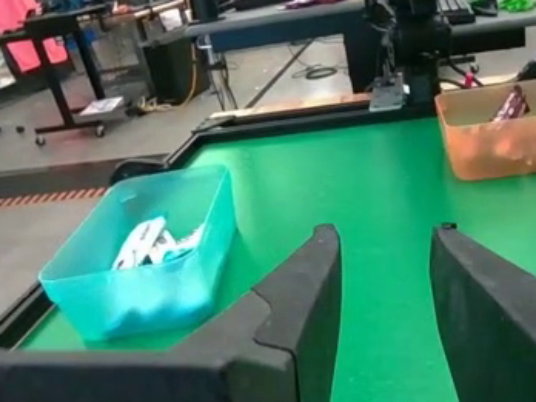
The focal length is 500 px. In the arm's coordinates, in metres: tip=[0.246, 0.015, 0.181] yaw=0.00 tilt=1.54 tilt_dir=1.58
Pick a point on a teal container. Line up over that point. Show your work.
Teal container: pixel (123, 302)
Spot straight below the gripper: below the picture
Offset right in the picture ≈ -0.203 m
Offset up in the picture ≈ 0.213 m
Picture right, in the arm's axes = (cos(yaw), sin(yaw)) = (cos(0.00), sin(0.00)) = (1.000, 0.000)
Picture up, in the arm's axes = (-sin(yaw), cos(yaw)) = (0.000, 1.000)
Move = offset right × picture right + offset up × picture up = -0.203 × (1.000, 0.000) + 0.213 × (0.000, 1.000) = (-0.203, 0.213) m
Goal = tip + move = (0.246, 0.015) + (-0.203, 0.213) = (0.043, 0.228) m
Distance to move = √((-0.203)² + 0.213²) = 0.294 m
Lined up to begin with (within 0.02 m)? 0.294 ≥ 0.02, so no
